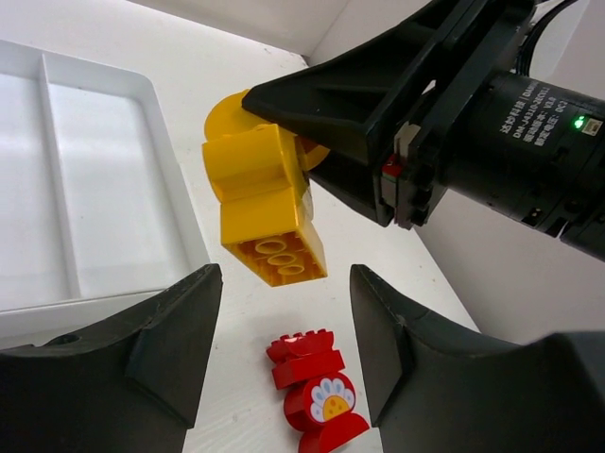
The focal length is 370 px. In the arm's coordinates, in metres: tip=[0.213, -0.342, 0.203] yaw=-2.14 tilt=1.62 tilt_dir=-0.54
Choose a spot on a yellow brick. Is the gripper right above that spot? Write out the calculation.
Yellow brick: at (266, 212)
Going straight down, the gripper lands at: (148, 403)
Offset right in the image ≈ -0.017 m (measured parallel to the ground, though from here the point appears right of the landing spot)
Offset up in the image ≈ 0.016 m
Image right, in the arm's axes = (cos(yaw), sin(yaw)) = (cos(-2.14), sin(-2.14)) = (-0.539, -0.842)
Image up, in the arm's axes = (-sin(yaw), cos(yaw)) = (0.842, -0.539)
Move = offset right × image right + offset up × image up = -0.017 × (-0.539, -0.842) + 0.016 × (0.842, -0.539) = (0.023, 0.006) m
Goal = tip + move = (0.213, -0.342) + (0.023, 0.006) = (0.236, -0.336) m
Distance to move = √(0.023² + 0.006²) = 0.024 m
Lined up (within 0.02 m)? 0.024 ≥ 0.02, so no
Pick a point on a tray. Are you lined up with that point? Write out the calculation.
Tray: at (181, 193)
Going straight down, the gripper lands at: (148, 403)
Offset right in the image ≈ -0.027 m (measured parallel to the ground, though from here the point appears right of the landing spot)
Offset up in the image ≈ 0.182 m
Image right, in the arm's axes = (cos(yaw), sin(yaw)) = (cos(-2.14), sin(-2.14)) = (-0.539, -0.842)
Image up, in the arm's axes = (-sin(yaw), cos(yaw)) = (0.842, -0.539)
Move = offset right × image right + offset up × image up = -0.027 × (-0.539, -0.842) + 0.182 × (0.842, -0.539) = (0.168, -0.075) m
Goal = tip + move = (0.213, -0.342) + (0.168, -0.075) = (0.381, -0.417) m
Distance to move = √(0.168² + (-0.075)²) = 0.184 m
Lined up (within 0.02 m)? 0.184 ≥ 0.02, so no
